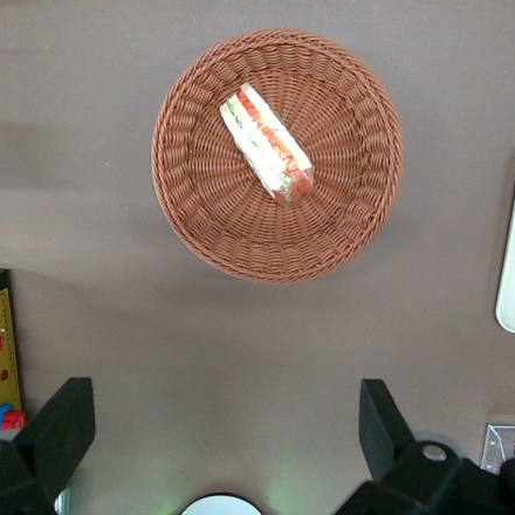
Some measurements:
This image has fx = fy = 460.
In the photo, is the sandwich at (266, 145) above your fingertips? Yes.
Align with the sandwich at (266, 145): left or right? Right.
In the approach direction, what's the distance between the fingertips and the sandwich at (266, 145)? 0.335 metres.
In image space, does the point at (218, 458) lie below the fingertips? Yes.
